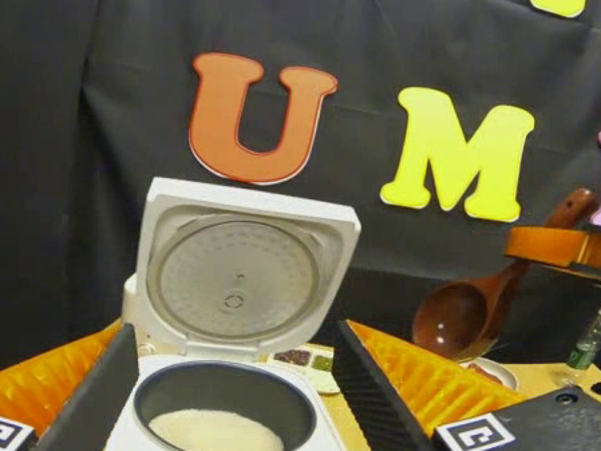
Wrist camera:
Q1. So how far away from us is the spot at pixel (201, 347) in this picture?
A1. Its depth is about 521 millimeters.

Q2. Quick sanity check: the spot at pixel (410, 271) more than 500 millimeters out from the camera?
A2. yes

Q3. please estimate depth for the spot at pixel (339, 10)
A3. 835 millimeters or so.

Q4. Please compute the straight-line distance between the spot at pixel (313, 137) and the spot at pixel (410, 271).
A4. It's about 411 millimeters.

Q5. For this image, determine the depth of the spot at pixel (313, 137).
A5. It's roughly 905 millimeters from the lens.

